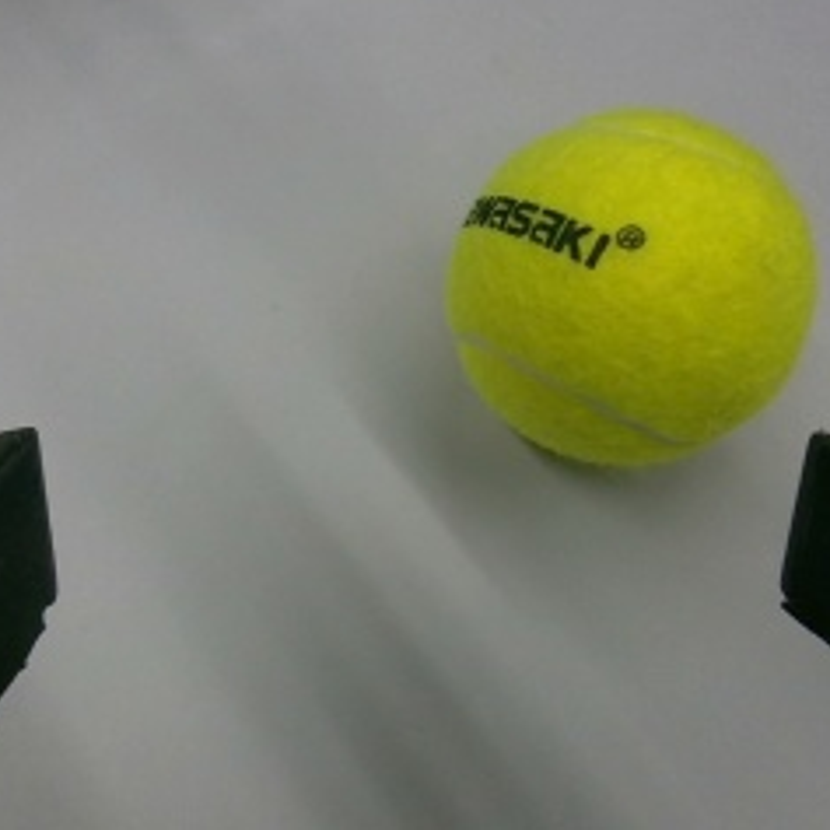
- Can I get the width of the tennis ball, in cm?
- About 5.9 cm.
- Find the distance between the tennis ball and the camera. (Unit: cm)
- About 11.6 cm.
